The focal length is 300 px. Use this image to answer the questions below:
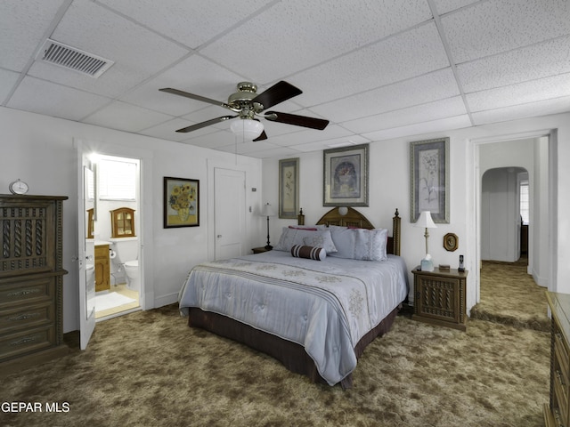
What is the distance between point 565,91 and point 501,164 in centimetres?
408

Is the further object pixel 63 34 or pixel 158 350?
pixel 158 350

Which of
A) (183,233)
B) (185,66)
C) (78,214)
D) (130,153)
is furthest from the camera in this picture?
(183,233)

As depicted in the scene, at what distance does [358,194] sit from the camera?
480 cm

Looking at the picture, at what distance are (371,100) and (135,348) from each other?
3.46 metres

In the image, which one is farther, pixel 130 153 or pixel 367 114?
pixel 130 153

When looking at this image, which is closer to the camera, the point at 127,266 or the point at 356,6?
the point at 356,6

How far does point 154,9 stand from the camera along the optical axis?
156cm

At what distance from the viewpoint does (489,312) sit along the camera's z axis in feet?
12.2

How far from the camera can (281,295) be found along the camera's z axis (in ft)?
8.91

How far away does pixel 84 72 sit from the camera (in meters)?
2.26

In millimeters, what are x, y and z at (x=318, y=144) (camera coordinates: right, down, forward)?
(537, -1109, 4762)

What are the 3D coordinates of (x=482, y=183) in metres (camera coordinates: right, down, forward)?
(4.82, -0.73, 7.25)

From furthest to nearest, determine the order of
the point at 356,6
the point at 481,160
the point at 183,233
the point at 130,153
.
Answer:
the point at 481,160 → the point at 183,233 → the point at 130,153 → the point at 356,6

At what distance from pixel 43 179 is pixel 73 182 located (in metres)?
0.28

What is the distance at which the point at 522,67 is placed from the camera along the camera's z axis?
7.21 ft

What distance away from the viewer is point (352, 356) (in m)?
2.31

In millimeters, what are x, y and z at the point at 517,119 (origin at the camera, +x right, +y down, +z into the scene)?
(2753, -1115, 3516)

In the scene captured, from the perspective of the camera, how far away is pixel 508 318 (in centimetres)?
357

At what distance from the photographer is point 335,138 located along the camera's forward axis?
4359 millimetres

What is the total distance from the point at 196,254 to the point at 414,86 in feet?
12.7

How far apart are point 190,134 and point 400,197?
3160mm

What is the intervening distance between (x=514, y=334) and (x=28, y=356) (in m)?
4.96
